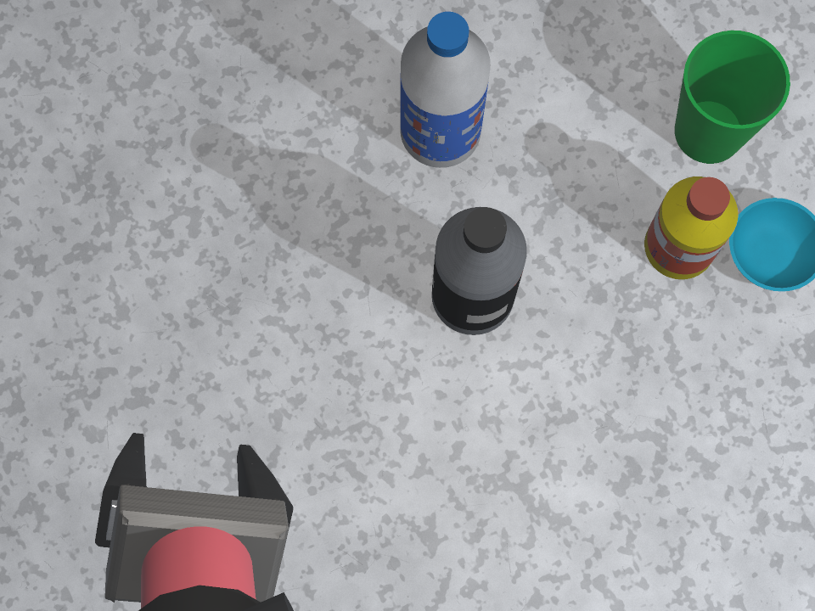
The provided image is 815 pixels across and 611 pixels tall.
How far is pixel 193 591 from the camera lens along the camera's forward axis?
0.673 metres

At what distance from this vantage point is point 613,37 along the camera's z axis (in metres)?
1.265

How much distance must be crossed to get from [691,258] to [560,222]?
0.121 m

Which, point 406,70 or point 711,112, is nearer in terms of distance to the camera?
point 406,70

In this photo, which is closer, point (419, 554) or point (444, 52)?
point (444, 52)

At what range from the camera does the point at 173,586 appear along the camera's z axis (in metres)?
0.700

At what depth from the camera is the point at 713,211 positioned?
1096 millimetres

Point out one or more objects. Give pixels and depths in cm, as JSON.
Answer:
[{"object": "bottle", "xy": [477, 270], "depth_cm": 106.2}]

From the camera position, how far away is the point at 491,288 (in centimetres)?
107.5

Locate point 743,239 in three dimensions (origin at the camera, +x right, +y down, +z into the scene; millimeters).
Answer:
(275, -54, 1210)

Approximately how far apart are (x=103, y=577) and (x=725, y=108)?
636 millimetres

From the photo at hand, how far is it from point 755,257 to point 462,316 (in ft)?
0.835

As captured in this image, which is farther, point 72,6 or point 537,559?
point 72,6

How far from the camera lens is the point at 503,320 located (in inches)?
46.72

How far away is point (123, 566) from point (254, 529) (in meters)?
0.068

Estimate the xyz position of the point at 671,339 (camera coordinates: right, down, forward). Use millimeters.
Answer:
(213, 27, 1195)

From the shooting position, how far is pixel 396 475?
1164mm

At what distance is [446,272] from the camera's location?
3.537 feet
